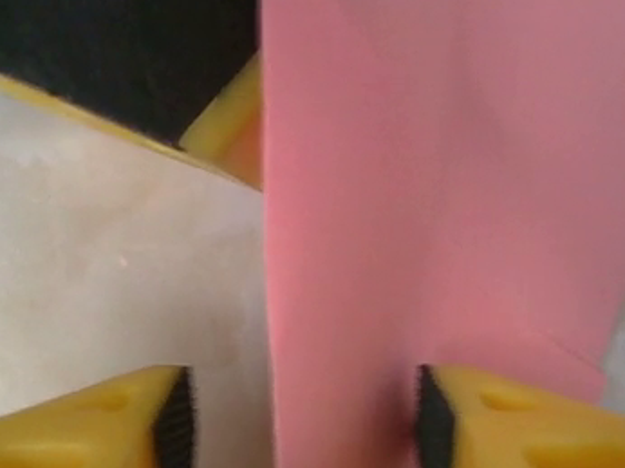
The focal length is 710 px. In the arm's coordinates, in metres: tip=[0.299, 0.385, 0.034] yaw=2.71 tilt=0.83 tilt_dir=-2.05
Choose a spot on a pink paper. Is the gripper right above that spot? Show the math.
Pink paper: pixel (477, 243)
Where the gripper would land: (303, 403)
Offset right in the image ≈ 0.031 m
Offset up in the image ≈ 0.025 m
Image right, in the arm's axes = (cos(yaw), sin(yaw)) = (cos(2.71), sin(2.71)) = (-0.908, 0.418)
Image up, in the arm's axes = (-sin(yaw), cos(yaw)) = (-0.418, -0.908)
Move = offset right × image right + offset up × image up = 0.031 × (-0.908, 0.418) + 0.025 × (-0.418, -0.908) = (-0.039, -0.010) m
New position = tip + move = (0.299, 0.385) + (-0.039, -0.010) = (0.260, 0.375) m
Distance to move = √((-0.039)² + (-0.010)²) = 0.040 m
Lined up (within 0.02 m)? 0.040 ≥ 0.02, so no
